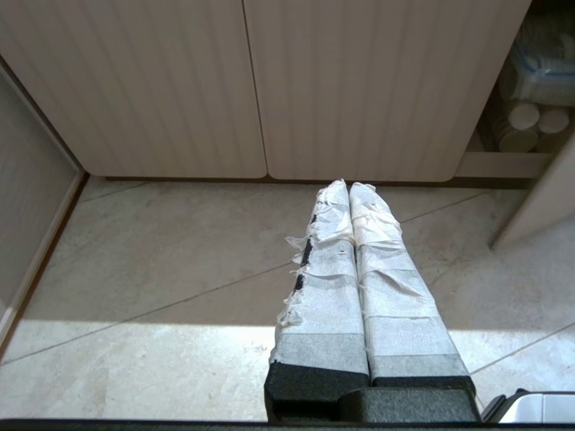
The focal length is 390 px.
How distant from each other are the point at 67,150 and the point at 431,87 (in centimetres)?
83.0

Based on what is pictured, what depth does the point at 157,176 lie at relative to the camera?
3.127 ft

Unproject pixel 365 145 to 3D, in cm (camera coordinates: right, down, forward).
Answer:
(16.5, -14.7, 82.0)

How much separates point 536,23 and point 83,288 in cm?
112.6

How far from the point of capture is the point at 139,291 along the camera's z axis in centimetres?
83.5

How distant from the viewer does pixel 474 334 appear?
0.74 meters

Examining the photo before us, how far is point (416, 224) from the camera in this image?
897mm

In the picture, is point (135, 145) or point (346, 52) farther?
point (135, 145)

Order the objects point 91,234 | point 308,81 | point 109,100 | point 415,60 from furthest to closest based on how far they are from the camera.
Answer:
point 91,234 → point 109,100 → point 308,81 → point 415,60

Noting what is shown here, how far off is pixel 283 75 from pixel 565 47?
0.59m

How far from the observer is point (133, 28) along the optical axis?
64.2 cm

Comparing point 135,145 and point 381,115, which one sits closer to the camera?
point 381,115

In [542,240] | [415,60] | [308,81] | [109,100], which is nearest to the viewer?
[415,60]

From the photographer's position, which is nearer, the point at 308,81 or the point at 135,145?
the point at 308,81

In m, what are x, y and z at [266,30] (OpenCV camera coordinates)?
(-0.032, -0.291, 0.625)

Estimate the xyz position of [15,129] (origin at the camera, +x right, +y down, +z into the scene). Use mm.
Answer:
(-533, -169, 810)

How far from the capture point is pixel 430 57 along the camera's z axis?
63.8 cm

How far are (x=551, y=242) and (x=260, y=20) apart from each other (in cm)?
77.2

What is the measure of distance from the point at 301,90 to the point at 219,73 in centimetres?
14.7

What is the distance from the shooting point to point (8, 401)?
72.5cm

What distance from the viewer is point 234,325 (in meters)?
0.78

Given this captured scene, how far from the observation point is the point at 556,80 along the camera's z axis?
2.316ft

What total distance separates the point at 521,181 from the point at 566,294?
0.969ft
